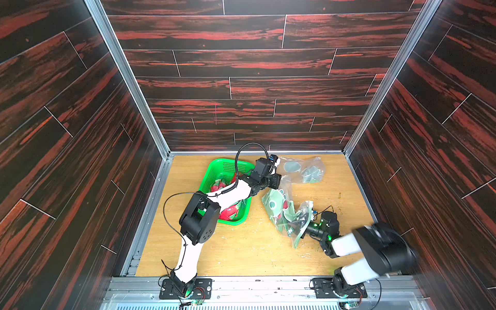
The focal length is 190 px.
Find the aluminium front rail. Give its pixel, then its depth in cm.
(254, 293), 74.9 cm
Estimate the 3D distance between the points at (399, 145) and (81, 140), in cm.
123.7
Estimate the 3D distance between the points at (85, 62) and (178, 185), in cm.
65.3
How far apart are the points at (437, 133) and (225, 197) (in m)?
0.765
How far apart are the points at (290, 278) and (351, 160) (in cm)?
87.4
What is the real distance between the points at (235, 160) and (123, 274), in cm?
70.6
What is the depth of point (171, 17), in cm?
70.1
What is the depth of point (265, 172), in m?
0.751
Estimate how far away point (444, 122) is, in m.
0.636
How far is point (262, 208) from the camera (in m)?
0.987
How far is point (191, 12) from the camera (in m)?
0.691
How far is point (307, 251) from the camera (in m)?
0.852
